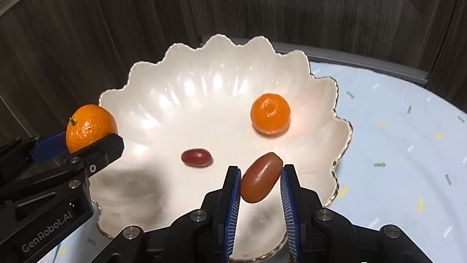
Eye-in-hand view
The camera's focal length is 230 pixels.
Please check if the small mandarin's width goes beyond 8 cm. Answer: no
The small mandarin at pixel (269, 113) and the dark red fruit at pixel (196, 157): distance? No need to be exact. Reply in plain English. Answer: The distance from the small mandarin to the dark red fruit at pixel (196, 157) is 9 cm.
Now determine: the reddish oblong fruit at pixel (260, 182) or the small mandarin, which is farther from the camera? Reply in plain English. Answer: Of the two, the reddish oblong fruit at pixel (260, 182) and the small mandarin, the farther is the small mandarin.
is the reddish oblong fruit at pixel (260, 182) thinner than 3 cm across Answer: yes
